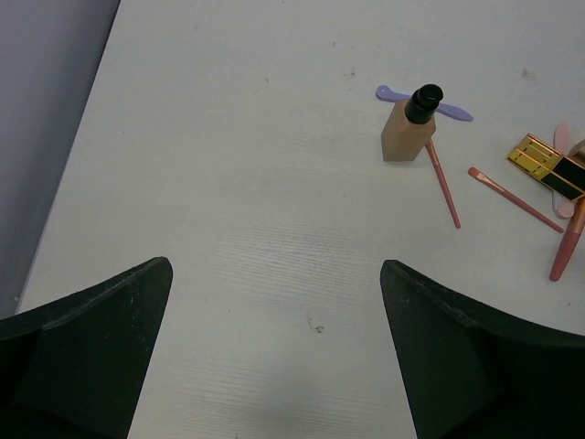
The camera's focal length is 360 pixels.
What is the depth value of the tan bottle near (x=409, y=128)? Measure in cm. 30.0 centimeters
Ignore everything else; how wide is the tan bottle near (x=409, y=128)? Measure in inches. 1.5 inches
